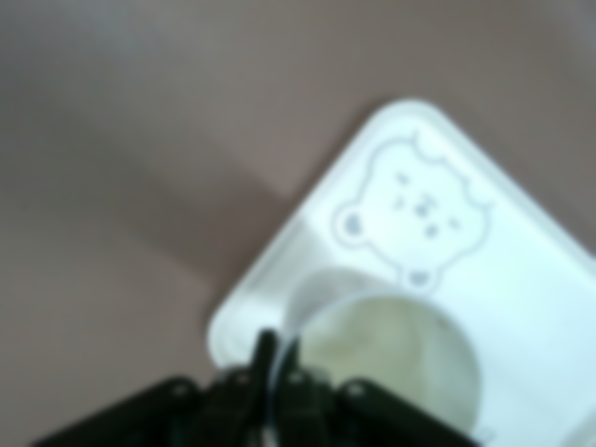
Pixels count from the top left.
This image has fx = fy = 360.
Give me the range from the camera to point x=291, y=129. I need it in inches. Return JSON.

{"result_in": 9.1}

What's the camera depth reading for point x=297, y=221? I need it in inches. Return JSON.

{"result_in": 9.4}

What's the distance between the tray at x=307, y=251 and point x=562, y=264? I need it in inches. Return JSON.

{"result_in": 7.6}

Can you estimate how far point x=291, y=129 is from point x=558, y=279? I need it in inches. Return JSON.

{"result_in": 9.0}

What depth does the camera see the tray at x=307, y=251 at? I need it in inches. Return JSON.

{"result_in": 9.6}

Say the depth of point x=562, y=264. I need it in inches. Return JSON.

{"result_in": 10.5}

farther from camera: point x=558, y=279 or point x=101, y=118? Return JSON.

{"result": "point x=558, y=279"}

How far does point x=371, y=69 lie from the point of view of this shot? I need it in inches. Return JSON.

{"result_in": 9.1}

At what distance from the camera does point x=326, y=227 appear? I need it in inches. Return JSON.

{"result_in": 9.5}

